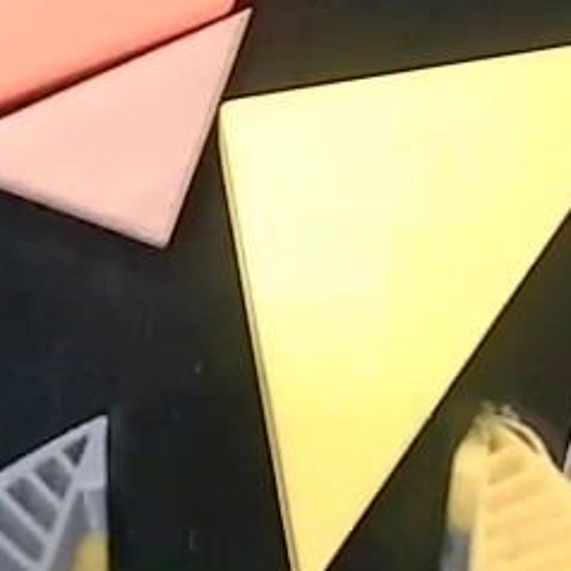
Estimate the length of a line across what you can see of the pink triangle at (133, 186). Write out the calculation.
Actual size ≈ 2.3 cm
Edges: (86, 81), (159, 243)
Size in the image = sqrt((159 - 86)^2 + (243 - 81)^2) = 178 px
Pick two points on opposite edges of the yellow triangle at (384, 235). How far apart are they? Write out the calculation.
Actual size ≈ 4.6 cm
Edges: (219, 122), (498, 313)
Size in the image = sqrt((498 - 219)^2 + (313 - 122)^2) = 338 px
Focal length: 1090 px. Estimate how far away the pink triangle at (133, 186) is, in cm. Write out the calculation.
Distance from the camera = focal length * actual size / size in the image = 1090 * 2.3 / 178 = 14.1 cm
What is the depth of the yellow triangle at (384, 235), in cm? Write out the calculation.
Distance from the camera = focal length * actual size / size in the image = 1090 * 4.6 / 338 = 14.8 cm
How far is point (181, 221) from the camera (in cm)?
15.3
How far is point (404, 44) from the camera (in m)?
0.155
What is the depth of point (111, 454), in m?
0.153
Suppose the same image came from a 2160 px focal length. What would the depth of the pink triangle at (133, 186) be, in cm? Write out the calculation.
Distance from the camera = focal length * actual size / size in the image = 2160 * 2.3 / 178 = 27.9 cm
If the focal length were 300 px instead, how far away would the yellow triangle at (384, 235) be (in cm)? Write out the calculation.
Distance from the camera = focal length * actual size / size in the image = 300 * 4.6 / 338 = 4.1 cm
